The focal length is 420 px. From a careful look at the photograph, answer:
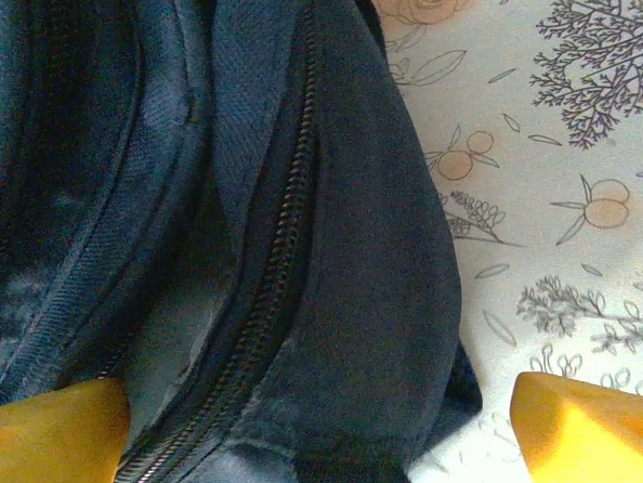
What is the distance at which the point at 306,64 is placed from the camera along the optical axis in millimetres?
81

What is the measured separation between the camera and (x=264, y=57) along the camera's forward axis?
0.258 ft

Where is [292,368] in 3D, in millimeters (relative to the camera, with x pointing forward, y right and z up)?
(83, -6, -25)

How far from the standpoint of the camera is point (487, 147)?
0.144 meters

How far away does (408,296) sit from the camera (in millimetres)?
112

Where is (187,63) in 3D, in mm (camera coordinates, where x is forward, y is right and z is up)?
(82, -26, 35)

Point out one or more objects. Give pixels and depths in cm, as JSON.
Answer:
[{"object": "zip", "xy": [279, 269], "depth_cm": 7.9}]

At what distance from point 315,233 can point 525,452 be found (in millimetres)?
65

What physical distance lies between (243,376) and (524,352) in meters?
0.099

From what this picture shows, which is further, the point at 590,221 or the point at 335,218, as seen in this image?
the point at 590,221

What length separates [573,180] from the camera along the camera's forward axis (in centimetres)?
13.2

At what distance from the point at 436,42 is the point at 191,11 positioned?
102 mm

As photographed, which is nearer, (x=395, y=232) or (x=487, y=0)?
(x=395, y=232)

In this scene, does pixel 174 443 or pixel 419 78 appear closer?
pixel 174 443

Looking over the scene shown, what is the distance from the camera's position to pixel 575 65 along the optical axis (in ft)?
0.439

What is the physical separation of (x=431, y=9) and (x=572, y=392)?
13.7 cm

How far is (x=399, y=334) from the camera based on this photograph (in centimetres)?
10.8

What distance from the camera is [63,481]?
2.76 inches
